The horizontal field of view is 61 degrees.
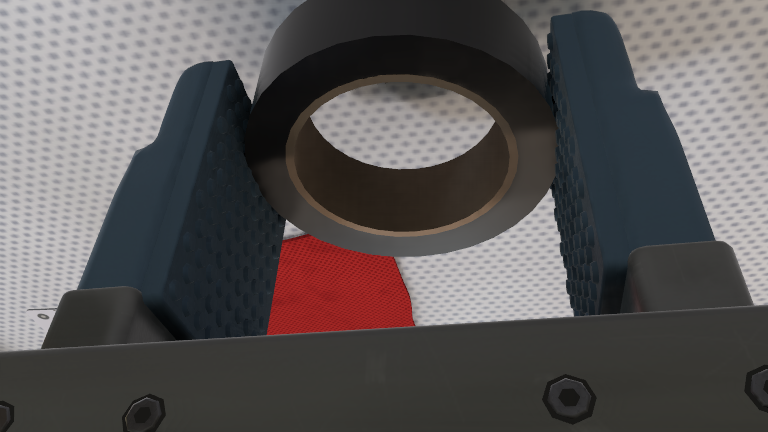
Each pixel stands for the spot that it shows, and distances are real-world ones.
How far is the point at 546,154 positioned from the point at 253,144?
53 mm

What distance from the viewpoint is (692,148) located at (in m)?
0.168

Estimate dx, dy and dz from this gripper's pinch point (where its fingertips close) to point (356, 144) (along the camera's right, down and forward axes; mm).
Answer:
(-11, 1, 41)

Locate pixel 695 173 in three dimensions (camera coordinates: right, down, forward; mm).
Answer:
(83, -11, 175)

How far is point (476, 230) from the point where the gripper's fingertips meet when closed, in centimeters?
2.8

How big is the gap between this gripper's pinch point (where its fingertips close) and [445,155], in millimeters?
45

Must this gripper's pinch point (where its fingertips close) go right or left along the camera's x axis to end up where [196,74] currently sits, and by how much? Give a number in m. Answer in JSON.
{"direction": "left", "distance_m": 0.037}

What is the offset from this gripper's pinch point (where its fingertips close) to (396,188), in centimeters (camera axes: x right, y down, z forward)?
(-0.1, 1.4, 1.5)

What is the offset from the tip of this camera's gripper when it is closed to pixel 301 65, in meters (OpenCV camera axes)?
(-0.017, -0.004, -0.025)

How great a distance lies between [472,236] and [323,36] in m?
0.055

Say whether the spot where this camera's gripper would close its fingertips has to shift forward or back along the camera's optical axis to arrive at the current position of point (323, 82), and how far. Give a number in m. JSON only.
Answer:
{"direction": "back", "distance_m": 0.023}

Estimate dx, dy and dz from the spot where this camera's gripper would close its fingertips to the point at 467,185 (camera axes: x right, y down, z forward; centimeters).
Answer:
(1.4, 1.3, 0.8)

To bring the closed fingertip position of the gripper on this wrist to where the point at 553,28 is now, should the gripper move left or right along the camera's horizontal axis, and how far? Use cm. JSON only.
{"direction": "right", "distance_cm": 2.5}

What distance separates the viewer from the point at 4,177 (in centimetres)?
18.6

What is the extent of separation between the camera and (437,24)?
0.334ft

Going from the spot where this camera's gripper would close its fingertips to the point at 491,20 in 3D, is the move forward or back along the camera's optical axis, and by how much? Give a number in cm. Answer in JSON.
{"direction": "back", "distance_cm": 2.1}

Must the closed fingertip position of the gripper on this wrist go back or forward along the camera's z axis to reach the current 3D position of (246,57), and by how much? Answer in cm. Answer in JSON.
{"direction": "forward", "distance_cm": 2.1}

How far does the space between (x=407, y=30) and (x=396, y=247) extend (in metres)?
0.055

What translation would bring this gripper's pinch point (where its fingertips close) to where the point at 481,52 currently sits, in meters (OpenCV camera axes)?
(0.012, -0.005, -0.028)

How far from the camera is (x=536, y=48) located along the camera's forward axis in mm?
118
